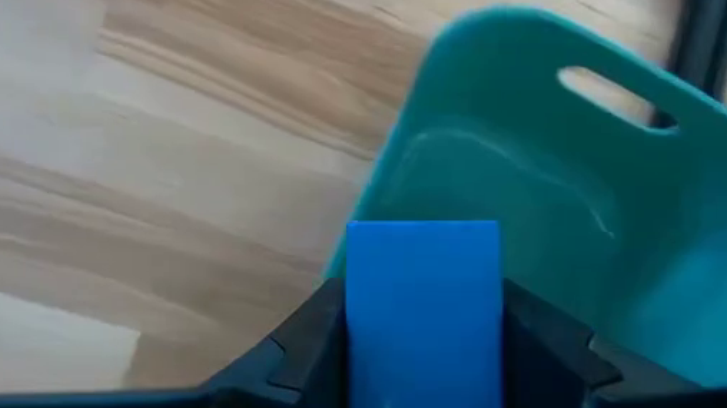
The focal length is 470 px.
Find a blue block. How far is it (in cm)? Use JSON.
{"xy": [424, 278], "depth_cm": 8.9}
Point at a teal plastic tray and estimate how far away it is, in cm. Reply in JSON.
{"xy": [650, 215], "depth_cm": 21.0}
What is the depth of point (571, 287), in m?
0.224
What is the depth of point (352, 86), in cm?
21.1
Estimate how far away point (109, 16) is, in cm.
19.3
